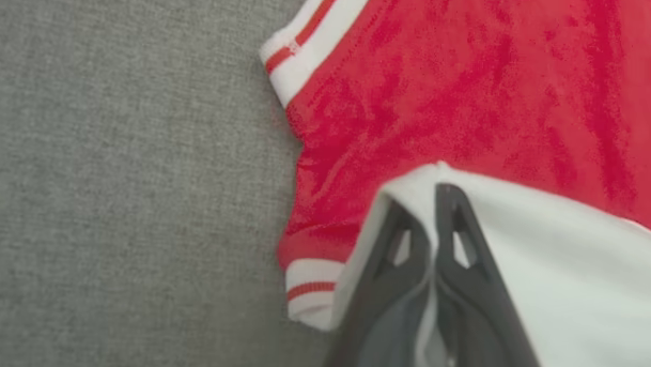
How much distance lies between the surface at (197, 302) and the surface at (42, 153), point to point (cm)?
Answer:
roughly 5.7 centimeters
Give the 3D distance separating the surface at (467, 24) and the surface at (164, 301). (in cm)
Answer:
roughly 14.1 centimeters
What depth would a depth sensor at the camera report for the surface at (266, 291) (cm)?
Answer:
roughly 16.2 centimeters
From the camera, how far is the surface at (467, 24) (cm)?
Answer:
roughly 19.2 centimeters
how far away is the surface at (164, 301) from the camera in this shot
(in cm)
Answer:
roughly 15.4 centimeters
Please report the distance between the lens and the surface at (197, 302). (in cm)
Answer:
roughly 15.6 centimeters
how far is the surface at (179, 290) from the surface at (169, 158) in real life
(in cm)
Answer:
roughly 3.8 centimeters
